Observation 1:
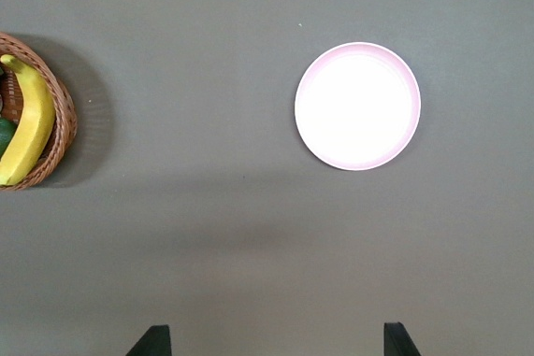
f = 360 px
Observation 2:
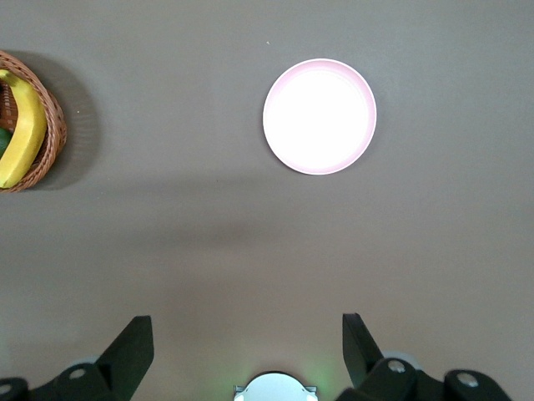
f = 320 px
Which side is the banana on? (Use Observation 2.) left
